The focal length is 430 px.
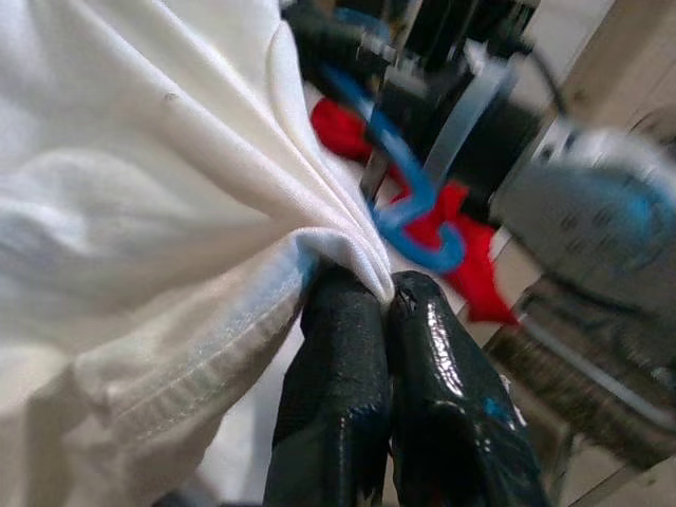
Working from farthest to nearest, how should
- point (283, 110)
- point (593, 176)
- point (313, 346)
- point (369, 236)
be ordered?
point (593, 176) > point (283, 110) > point (369, 236) > point (313, 346)

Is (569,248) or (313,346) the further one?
(569,248)

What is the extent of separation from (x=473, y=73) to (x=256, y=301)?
140 mm

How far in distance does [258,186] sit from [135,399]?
0.157ft

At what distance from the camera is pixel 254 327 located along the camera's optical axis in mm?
77

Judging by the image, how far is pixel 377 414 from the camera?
5.9cm

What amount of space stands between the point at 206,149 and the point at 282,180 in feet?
0.07

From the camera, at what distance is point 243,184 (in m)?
0.09

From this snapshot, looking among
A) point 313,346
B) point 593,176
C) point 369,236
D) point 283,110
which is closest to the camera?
point 313,346

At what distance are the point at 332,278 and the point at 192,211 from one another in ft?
0.13

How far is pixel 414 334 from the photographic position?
0.224 feet

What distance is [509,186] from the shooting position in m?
0.18

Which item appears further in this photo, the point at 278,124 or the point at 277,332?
the point at 278,124

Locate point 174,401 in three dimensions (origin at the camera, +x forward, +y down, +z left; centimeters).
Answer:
(7.5, 2.6, 2.9)

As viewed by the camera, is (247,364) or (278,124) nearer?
(247,364)

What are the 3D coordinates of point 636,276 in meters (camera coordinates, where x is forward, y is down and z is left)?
(0.169, 0.009, -0.117)

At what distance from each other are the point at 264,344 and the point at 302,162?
4.4 centimetres

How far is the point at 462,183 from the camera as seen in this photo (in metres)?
0.19

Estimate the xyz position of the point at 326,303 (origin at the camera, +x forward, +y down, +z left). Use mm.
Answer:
(73, 9, 3)

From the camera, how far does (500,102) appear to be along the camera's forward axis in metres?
0.17

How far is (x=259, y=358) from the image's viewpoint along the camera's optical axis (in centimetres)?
7.8

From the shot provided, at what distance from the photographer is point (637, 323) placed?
0.19m

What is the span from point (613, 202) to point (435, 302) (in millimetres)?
124
